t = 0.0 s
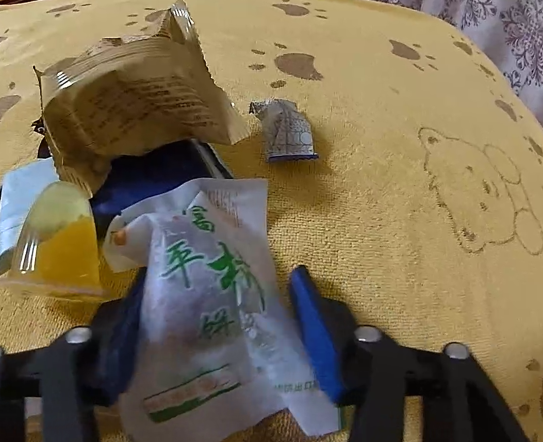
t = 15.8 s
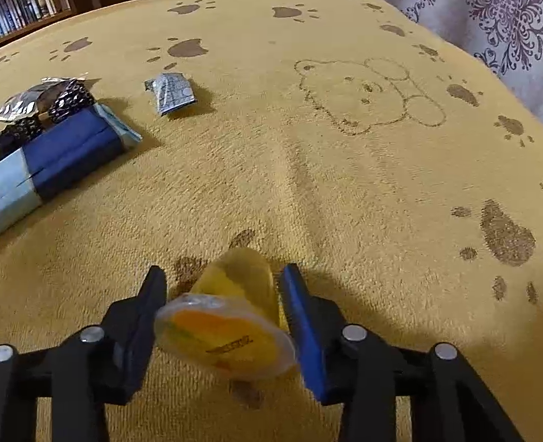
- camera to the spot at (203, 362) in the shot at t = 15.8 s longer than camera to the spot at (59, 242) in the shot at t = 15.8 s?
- no
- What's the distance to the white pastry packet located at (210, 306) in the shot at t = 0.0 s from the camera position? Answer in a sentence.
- The depth of the white pastry packet located at (210, 306) in the shot at t = 0.0 s is 0.095 m.
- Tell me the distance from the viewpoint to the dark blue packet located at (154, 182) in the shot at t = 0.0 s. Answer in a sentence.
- Measured from the camera, the dark blue packet located at (154, 182) in the shot at t = 0.0 s is 0.131 m away.
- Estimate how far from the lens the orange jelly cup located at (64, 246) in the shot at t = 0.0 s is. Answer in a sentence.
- The distance between the lens and the orange jelly cup located at (64, 246) in the shot at t = 0.0 s is 0.093 m.
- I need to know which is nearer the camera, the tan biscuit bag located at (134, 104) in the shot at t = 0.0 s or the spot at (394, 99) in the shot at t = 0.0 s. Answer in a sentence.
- Measured from the camera, the closer of the tan biscuit bag located at (134, 104) in the shot at t = 0.0 s and the spot at (394, 99) in the shot at t = 0.0 s is the tan biscuit bag located at (134, 104) in the shot at t = 0.0 s.
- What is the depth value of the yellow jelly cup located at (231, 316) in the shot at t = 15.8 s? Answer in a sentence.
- In camera coordinates, the yellow jelly cup located at (231, 316) in the shot at t = 15.8 s has a depth of 0.089 m.
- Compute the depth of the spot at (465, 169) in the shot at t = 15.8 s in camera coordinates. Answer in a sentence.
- The z-distance from the camera to the spot at (465, 169) in the shot at t = 15.8 s is 0.169 m.
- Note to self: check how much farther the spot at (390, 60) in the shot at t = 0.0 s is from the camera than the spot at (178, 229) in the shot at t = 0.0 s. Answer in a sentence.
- The spot at (390, 60) in the shot at t = 0.0 s is more remote from the camera than the spot at (178, 229) in the shot at t = 0.0 s by 0.153 m.
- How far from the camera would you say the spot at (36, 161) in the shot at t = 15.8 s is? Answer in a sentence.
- The distance from the camera to the spot at (36, 161) in the shot at t = 15.8 s is 0.150 m.
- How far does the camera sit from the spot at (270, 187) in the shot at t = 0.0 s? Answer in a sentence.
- The spot at (270, 187) in the shot at t = 0.0 s appears at a camera distance of 0.156 m.
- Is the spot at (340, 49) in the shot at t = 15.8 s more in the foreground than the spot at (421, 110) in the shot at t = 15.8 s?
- no
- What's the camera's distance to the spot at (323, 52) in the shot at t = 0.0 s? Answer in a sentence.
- The spot at (323, 52) in the shot at t = 0.0 s lies at roughly 0.246 m from the camera.
